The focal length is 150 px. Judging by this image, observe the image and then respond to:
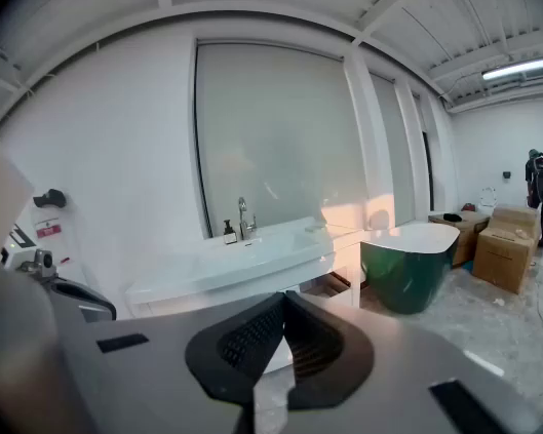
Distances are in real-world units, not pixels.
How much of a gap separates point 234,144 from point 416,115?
2670mm

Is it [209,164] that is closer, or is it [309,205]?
[209,164]

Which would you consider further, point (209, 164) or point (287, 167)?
point (287, 167)

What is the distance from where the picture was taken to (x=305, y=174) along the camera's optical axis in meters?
1.284

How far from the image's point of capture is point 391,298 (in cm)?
82.2

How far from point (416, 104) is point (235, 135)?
2.905 metres

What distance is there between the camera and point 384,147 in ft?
4.392

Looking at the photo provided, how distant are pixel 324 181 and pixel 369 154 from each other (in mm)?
670

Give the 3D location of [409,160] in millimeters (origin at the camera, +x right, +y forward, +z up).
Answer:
(2040, 1717, 863)

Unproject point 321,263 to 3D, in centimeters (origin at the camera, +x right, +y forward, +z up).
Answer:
(21.4, 62.7, -20.1)

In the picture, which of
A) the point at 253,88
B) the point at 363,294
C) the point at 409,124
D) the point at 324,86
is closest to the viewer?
the point at 363,294

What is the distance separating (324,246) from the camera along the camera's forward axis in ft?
2.038

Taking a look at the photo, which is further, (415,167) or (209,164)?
(415,167)

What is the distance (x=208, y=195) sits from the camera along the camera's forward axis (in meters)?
1.090

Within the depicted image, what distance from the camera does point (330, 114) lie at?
1.347 meters

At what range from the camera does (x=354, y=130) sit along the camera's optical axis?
143.5 centimetres

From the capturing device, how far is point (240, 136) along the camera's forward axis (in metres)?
1.134

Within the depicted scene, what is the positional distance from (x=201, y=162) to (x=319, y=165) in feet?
3.234

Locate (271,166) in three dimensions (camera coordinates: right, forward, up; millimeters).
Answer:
(-4, 1204, 402)

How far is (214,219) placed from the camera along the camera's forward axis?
110.3 centimetres

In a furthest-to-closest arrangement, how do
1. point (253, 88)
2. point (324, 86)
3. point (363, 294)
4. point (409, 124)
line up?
1. point (409, 124)
2. point (324, 86)
3. point (253, 88)
4. point (363, 294)

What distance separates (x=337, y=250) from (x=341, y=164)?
3.532ft

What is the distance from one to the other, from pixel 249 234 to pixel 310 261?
0.473 metres
